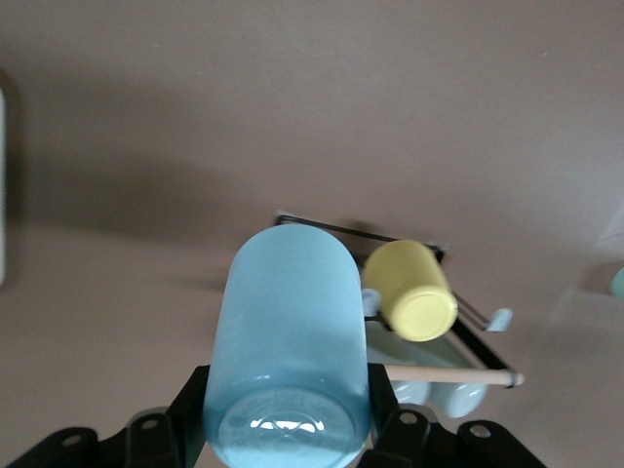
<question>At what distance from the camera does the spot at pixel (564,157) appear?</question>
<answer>About 20.0 inches</answer>
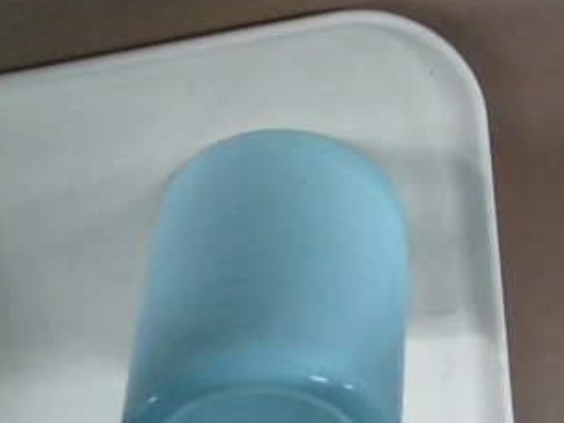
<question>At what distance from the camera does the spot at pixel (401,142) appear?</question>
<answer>About 8.1 inches</answer>
